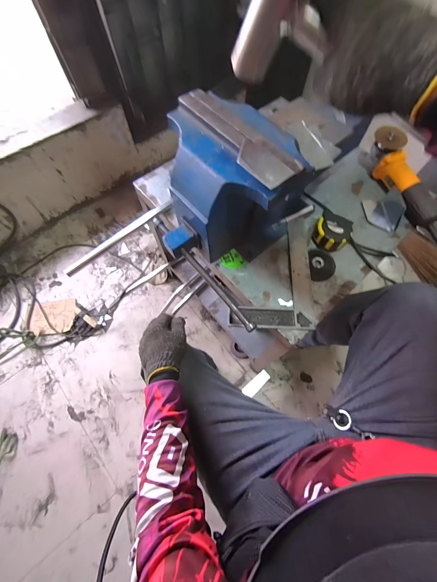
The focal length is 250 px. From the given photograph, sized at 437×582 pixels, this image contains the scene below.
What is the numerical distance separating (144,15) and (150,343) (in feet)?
4.32

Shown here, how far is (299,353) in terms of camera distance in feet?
3.40

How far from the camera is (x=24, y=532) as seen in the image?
2.633 feet

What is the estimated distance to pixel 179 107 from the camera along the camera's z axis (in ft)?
1.46

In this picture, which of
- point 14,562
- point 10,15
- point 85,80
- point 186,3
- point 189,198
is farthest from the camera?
point 10,15

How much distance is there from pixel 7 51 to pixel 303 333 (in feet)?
7.66

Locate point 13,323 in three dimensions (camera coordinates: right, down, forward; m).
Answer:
(-0.883, 0.139, 1.077)

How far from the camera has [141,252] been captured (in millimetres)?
1235

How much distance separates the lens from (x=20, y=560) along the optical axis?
776 mm

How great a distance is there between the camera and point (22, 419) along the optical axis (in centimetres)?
93.3

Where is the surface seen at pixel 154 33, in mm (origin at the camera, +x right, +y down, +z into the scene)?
(-273, -1091, 1058)

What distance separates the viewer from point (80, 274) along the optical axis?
1183 millimetres

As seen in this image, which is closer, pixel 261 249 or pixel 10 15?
pixel 261 249

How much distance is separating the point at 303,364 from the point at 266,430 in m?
0.61

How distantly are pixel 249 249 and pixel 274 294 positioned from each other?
0.12 metres

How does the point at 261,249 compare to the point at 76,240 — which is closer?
the point at 261,249

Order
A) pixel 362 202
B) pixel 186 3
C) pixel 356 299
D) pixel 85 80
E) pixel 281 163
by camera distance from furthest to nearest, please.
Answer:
pixel 186 3 → pixel 85 80 → pixel 362 202 → pixel 356 299 → pixel 281 163

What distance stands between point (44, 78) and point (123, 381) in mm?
1679

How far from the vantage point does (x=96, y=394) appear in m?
0.98

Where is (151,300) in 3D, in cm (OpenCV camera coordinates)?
(-30.7, 4.4, 114.3)

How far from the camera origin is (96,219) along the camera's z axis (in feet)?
4.22

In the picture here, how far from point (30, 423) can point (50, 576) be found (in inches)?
17.92

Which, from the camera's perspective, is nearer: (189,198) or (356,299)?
(189,198)
